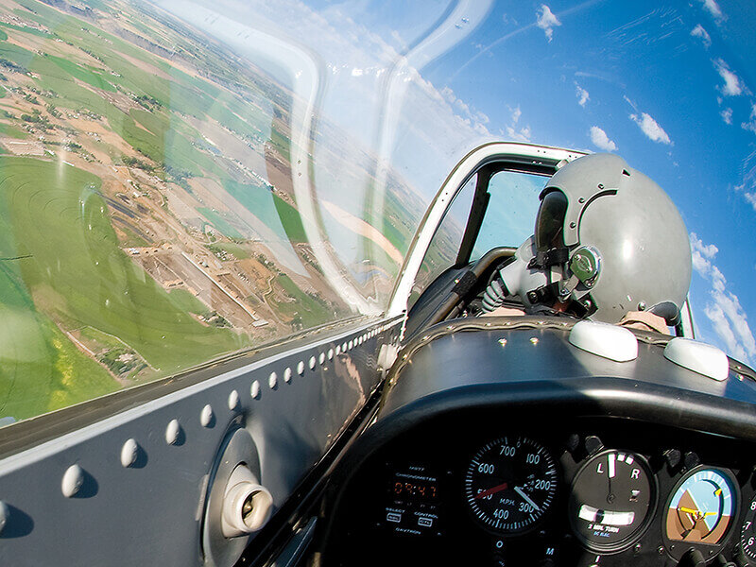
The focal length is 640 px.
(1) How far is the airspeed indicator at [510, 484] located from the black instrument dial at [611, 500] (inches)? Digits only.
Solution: 3.0
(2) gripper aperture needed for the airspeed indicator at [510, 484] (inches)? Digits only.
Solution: 3.0
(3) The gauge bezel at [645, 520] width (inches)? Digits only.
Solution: 3.3
